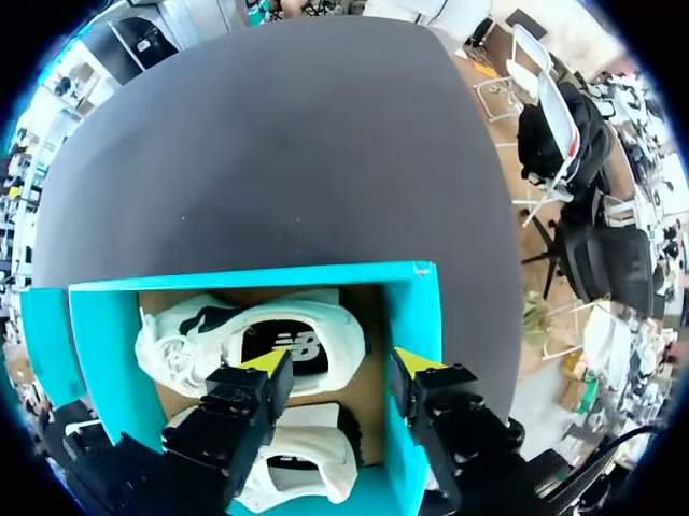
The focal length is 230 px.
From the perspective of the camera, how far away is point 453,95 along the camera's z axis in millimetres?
293

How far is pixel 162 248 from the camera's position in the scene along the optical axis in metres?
0.254

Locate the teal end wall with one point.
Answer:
[407, 323]

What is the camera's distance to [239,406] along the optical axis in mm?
63

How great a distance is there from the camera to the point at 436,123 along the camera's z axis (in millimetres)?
285

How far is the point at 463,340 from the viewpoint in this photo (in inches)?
10.36

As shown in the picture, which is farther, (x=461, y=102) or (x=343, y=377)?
(x=461, y=102)

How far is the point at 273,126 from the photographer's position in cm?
27.4

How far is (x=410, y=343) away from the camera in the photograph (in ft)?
0.523

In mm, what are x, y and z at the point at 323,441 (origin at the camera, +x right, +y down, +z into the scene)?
(-19, 180, 178)

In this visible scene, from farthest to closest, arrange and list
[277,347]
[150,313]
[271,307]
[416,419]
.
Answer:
[150,313] → [277,347] → [271,307] → [416,419]

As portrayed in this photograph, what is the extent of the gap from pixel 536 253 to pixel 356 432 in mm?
1501

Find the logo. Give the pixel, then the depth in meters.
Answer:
(306, 345), 0.206 meters

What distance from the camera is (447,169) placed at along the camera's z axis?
279mm

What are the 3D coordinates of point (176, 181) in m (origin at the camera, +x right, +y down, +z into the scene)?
(-0.253, -0.126, 0.262)

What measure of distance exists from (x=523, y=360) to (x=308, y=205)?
1591 mm

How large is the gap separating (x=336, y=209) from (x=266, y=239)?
0.091 m

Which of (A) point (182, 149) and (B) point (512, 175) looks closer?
(A) point (182, 149)

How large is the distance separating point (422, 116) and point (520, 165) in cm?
146.3
